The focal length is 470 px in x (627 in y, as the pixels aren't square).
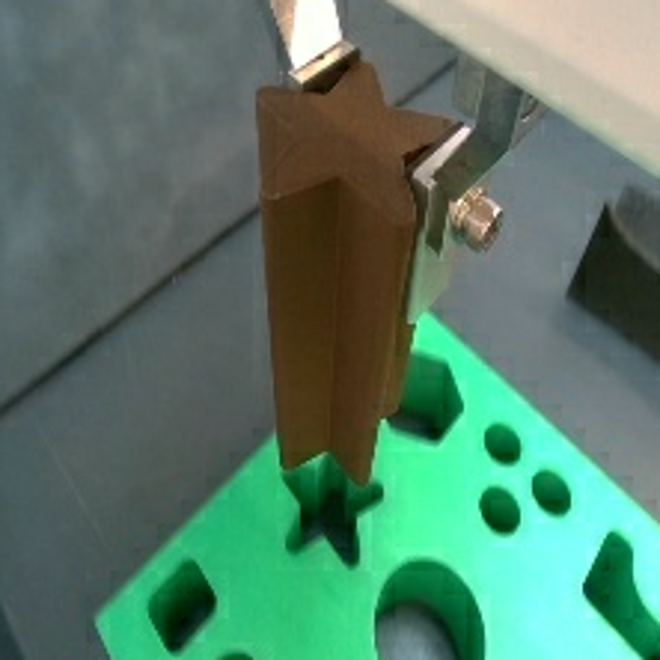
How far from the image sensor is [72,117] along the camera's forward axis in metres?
0.350

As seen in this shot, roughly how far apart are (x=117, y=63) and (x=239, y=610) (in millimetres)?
320

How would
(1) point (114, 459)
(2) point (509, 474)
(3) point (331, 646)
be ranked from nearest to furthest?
(3) point (331, 646)
(2) point (509, 474)
(1) point (114, 459)

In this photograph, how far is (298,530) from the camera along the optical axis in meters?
0.254

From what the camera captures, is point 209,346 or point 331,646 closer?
point 331,646

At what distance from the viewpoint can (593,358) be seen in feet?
1.190

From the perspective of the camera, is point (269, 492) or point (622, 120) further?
point (269, 492)

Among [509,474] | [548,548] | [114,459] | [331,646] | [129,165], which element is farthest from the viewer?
[129,165]

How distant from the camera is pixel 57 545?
284 millimetres

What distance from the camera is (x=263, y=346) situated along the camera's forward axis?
363 millimetres

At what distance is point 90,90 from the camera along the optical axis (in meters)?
0.356

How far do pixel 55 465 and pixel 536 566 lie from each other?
300 millimetres

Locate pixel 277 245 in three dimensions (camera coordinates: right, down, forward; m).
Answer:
(-0.013, -0.016, 0.120)

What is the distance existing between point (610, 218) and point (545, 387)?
0.108m

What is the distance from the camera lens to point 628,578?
0.769 feet

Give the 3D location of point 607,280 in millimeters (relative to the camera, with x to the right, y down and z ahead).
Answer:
(222, -29, 365)

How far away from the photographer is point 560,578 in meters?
0.229

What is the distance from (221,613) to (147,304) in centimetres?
22.4

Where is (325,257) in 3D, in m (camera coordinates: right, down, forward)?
(-0.001, -0.015, 0.129)

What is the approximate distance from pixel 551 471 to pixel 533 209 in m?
0.256

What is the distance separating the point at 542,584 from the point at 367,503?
9.5 cm

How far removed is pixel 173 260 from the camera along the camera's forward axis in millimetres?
395
